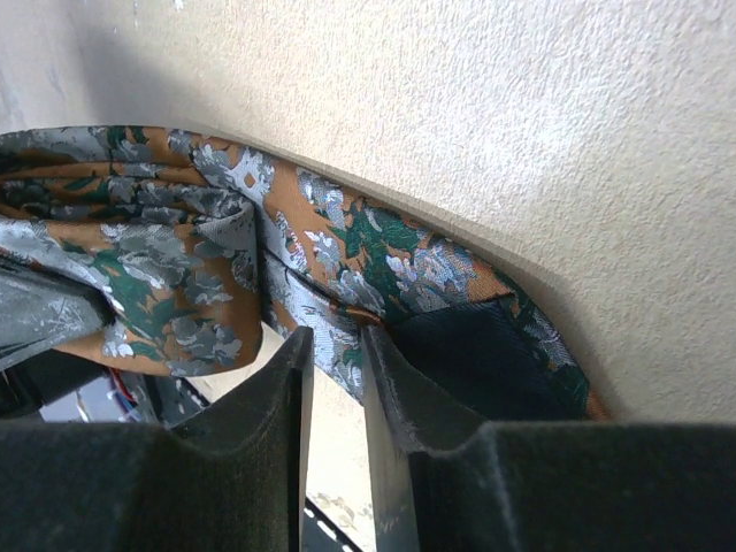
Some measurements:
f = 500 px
the point at (537, 116) distance from lens = 0.090 m
the point at (231, 220) distance from lens = 0.148 m
the point at (354, 151) distance from lens = 0.125 m
the point at (51, 50) distance from lens = 0.238 m
the point at (390, 350) distance from lens = 0.120 m
the point at (265, 68) distance from lens = 0.135 m
